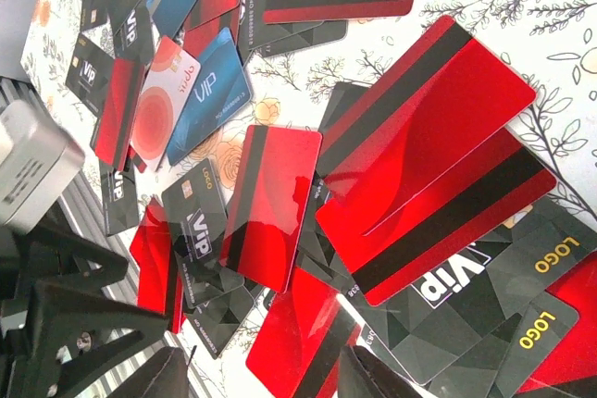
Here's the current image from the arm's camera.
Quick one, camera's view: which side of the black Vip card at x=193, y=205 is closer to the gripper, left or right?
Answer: right
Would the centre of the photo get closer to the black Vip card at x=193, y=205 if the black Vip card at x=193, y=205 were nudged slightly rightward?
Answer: yes
